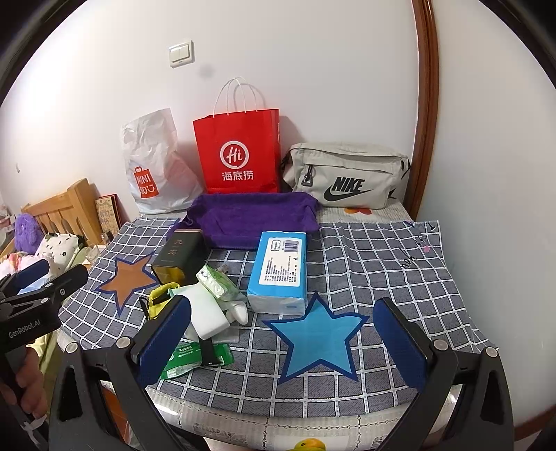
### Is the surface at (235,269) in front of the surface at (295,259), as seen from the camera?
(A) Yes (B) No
(B)

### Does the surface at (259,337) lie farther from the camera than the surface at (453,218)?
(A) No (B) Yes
(A)

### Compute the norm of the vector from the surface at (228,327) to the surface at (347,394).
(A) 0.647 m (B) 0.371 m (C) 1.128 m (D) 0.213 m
(D)

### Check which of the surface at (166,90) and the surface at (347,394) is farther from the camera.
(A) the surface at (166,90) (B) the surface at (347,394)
(A)

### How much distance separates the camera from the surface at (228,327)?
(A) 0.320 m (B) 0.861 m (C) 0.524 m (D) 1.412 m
(A)

